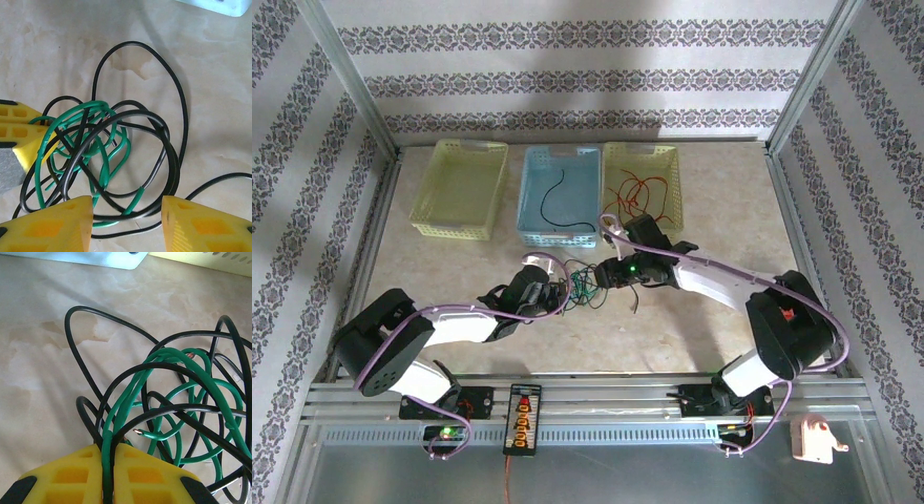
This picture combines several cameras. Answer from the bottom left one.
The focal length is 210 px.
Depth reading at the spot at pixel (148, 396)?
4.7 inches

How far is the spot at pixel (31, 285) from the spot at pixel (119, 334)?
2.7 inches

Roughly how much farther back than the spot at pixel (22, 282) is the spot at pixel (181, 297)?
3.0 inches

